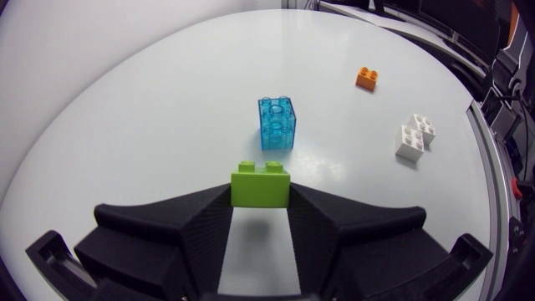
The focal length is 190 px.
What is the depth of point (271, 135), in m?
0.171
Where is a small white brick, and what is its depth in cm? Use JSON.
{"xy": [410, 138], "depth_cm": 15.6}
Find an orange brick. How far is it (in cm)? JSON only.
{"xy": [366, 76], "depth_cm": 24.4}
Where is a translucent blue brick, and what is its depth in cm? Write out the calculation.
Position in the image: (276, 109)
Endpoints: (276, 99), (279, 148)
Size in pixels = sqrt((279 - 276)**2 + (148 - 99)**2) = 49 px
True size ~ 4.7 cm
Depth = focal length * true size / size in pixels = 190 * 4.7 / 49 = 18.2 cm
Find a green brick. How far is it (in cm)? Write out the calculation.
Position in the image: (259, 183)
Endpoints: (231, 184), (289, 184)
Size in pixels = 289 - 231 = 58 px
True size ~ 3.3 cm
Depth = focal length * true size / size in pixels = 190 * 3.3 / 58 = 10.8 cm
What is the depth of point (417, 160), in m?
0.156
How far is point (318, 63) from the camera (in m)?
0.309
